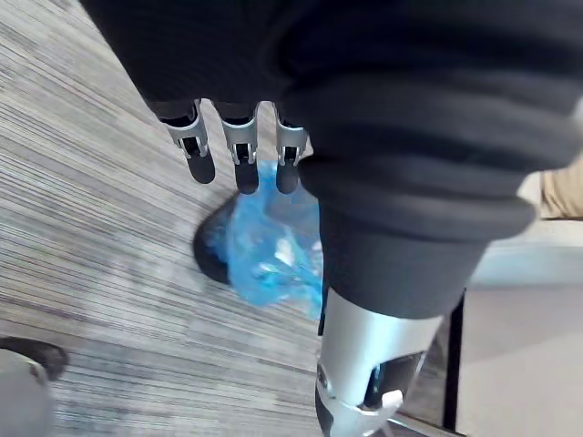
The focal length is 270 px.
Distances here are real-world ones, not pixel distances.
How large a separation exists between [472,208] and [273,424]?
763mm

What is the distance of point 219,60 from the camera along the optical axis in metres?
0.068

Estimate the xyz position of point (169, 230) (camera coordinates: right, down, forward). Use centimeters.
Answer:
(-25.4, 0.8, 54.2)

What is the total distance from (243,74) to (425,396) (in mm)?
1292

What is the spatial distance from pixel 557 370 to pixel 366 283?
1204 millimetres

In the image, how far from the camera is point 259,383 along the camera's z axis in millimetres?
636

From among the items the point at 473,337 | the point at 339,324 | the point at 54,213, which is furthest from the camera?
the point at 473,337

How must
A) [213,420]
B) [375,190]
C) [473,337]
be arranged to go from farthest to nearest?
1. [473,337]
2. [213,420]
3. [375,190]

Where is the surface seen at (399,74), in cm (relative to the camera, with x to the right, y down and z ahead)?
(1.7, -2.6, 4.8)

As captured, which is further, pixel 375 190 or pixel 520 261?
pixel 520 261

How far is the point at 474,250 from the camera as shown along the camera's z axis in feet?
0.213

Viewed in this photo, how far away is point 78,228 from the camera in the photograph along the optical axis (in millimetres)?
457

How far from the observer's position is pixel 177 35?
0.062m

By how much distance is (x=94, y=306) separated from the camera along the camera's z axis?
18.21 inches

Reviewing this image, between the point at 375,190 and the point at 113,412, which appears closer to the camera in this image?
the point at 375,190

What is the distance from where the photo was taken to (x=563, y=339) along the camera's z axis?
0.885 m

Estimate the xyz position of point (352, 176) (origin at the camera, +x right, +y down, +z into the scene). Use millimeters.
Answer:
(12, -11, 60)

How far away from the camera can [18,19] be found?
43.2cm

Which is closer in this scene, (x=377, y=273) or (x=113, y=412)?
(x=377, y=273)

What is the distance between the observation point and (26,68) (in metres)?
0.435

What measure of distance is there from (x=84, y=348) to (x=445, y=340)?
1211 mm

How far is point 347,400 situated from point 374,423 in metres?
0.015

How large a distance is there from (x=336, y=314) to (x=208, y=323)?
0.560 m
